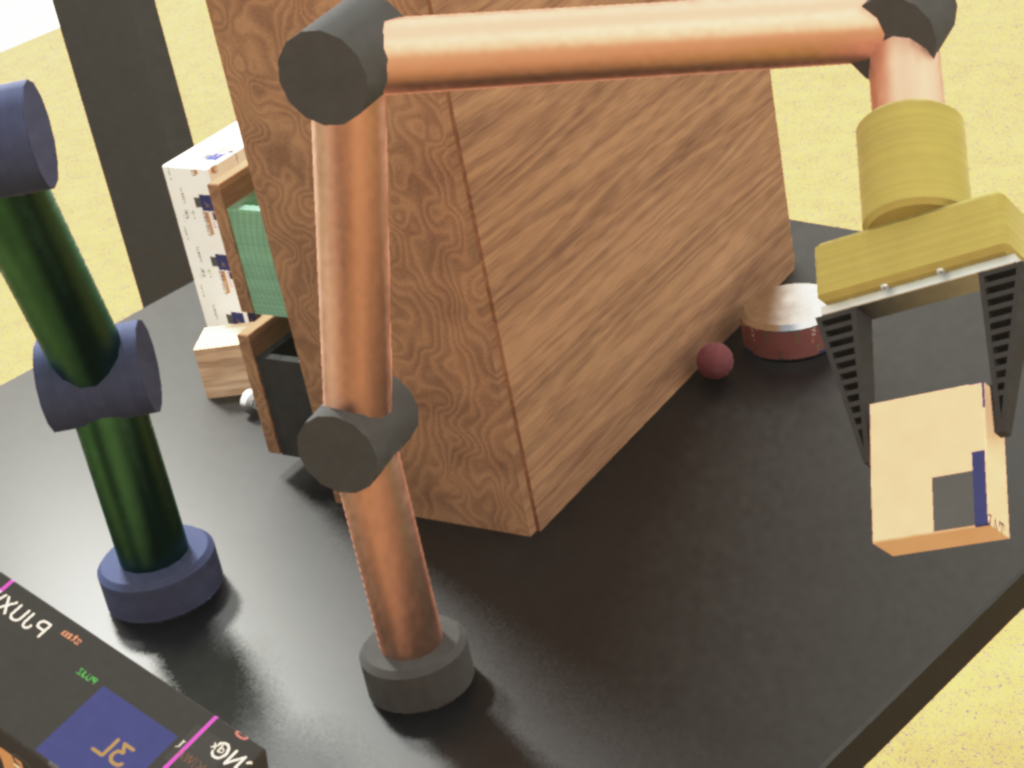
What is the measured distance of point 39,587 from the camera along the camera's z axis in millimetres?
1517

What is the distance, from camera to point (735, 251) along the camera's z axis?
1673 millimetres

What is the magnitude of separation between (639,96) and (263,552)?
1.487 feet

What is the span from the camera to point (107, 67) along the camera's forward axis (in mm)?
3155

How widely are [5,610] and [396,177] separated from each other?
0.611m

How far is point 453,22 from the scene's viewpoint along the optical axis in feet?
3.582

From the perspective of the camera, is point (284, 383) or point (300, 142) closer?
point (300, 142)

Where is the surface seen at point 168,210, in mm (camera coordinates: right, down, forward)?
(-564, -285, 3226)

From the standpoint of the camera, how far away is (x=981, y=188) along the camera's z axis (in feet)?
13.172

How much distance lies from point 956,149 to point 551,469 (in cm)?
45.3

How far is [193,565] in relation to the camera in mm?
1435

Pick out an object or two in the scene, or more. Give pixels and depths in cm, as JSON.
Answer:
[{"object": "ball", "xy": [714, 360], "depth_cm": 159.7}]

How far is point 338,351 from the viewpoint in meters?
1.169

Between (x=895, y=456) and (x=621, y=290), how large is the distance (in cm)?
48.2

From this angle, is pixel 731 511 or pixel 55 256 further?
pixel 731 511

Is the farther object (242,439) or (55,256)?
(242,439)

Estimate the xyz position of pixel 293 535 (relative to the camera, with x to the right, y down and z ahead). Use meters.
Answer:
(-0.169, 0.117, 1.516)

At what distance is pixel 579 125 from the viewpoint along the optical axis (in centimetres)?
144.1
